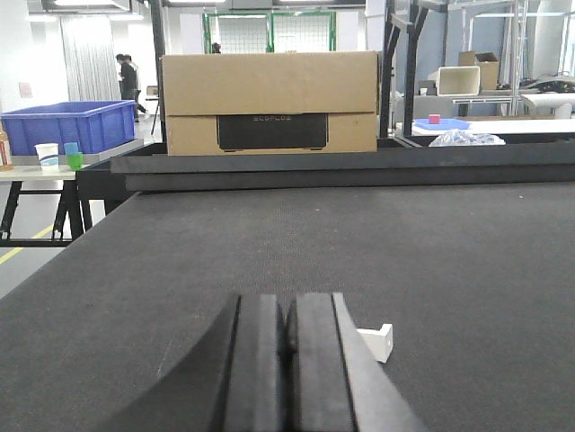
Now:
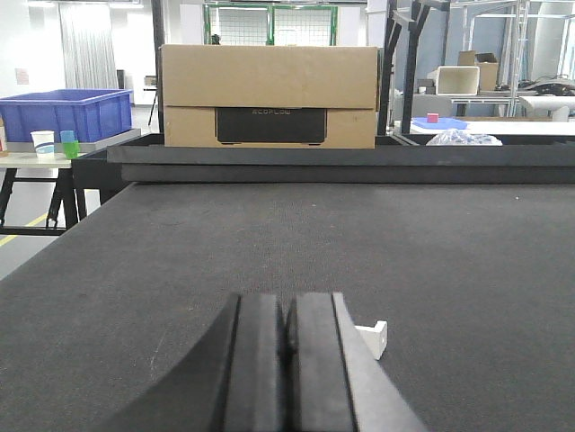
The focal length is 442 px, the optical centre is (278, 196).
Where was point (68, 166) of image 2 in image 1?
[73, 177]
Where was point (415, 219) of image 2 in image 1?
[419, 220]
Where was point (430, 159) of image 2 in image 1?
[433, 161]
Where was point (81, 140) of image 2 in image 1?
[85, 152]
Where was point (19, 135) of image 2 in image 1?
[23, 148]
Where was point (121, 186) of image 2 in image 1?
[126, 196]
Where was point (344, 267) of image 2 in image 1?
[349, 271]
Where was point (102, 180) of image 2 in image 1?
[107, 191]
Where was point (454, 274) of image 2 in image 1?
[459, 274]
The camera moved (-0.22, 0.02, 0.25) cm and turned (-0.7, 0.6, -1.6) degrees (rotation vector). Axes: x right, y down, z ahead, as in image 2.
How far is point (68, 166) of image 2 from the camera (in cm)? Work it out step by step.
Match in image 1: (73, 177)
Lens distortion: small
Corrected for the turn = (73, 177) rotated by (0.7, -0.6, 1.6) degrees = (68, 166)
Parallax in x = 68 - 68 = 0 px, too small to triangulate
Depth by eye ≈ 132.5 cm
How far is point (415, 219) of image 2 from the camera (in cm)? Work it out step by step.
Match in image 1: (419, 220)
Lens distortion: small
Corrected for the turn = (419, 220) rotated by (0.7, -0.6, 1.6) degrees = (413, 218)
Parallax in x = 413 - 415 = -2 px, too small to triangulate
Depth by eye ≈ 73.8 cm
